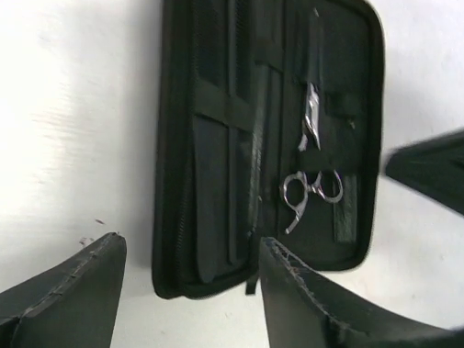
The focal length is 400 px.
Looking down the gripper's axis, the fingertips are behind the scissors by 0.114 m.
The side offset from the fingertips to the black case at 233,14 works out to 0.022 m right.
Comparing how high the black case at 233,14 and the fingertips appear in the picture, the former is higher.
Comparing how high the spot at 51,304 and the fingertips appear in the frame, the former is lower.
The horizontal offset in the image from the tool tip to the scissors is 0.086 m right.
